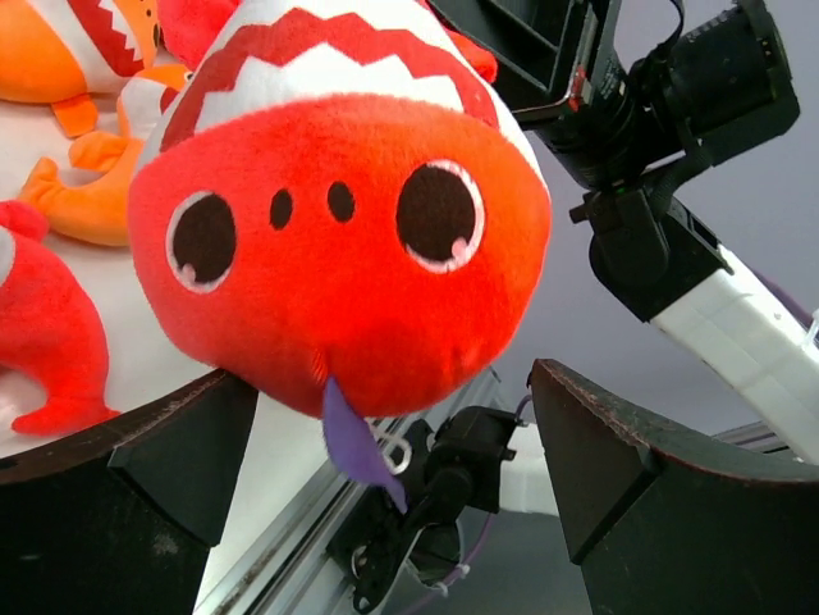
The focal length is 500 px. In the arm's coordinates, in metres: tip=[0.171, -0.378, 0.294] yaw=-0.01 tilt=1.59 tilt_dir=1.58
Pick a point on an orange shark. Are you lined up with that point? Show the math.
Orange shark: at (67, 50)
Where the gripper would land if it went straight down: (393, 369)
Error right in the image: about -0.160 m
Error up in the image: about 0.325 m
Image right, in the arm's axes = (cos(yaw), sin(yaw)) = (cos(-0.01), sin(-0.01)) = (1.000, -0.010)
Image up, in the arm's axes = (-sin(yaw), cos(yaw)) = (0.010, 1.000)
Move = error right * image right + error up * image up = -0.160 * (1.000, -0.010) + 0.325 * (0.010, 1.000) = (-0.157, 0.327) m
Target = tip + move = (0.171, -0.378) + (-0.157, 0.327) = (0.014, -0.051) m
Length of the move = sqrt((-0.157)^2 + 0.327^2) = 0.363 m
Lined up (within 0.02 m)? 0.363 >= 0.02, so no
